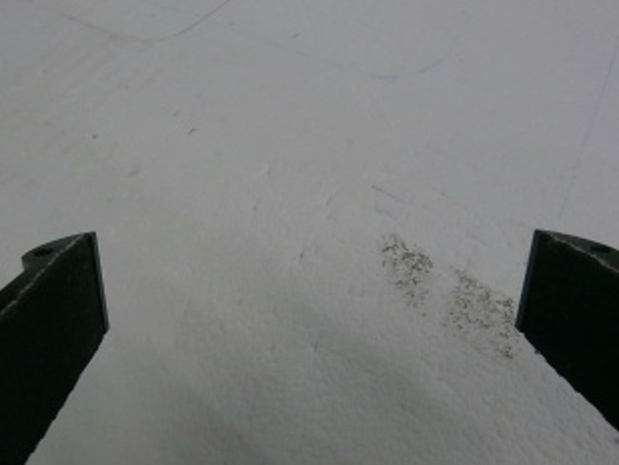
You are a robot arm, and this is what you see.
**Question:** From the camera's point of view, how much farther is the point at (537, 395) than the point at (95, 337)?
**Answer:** Estimated 4.6 cm.

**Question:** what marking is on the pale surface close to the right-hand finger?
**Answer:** patches of dark speckles

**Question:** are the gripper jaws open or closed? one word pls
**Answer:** open

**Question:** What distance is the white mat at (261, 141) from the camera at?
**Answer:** The camera is 18.7 cm from the white mat at (261, 141).

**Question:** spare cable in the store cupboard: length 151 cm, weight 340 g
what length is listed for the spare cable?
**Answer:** 151 cm

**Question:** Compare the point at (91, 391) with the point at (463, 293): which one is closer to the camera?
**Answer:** The point at (91, 391).

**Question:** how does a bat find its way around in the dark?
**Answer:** Most bats use echolocation, making high-pitched calls and listening for the echoes.

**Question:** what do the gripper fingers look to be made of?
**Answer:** black plastic, by the look of it

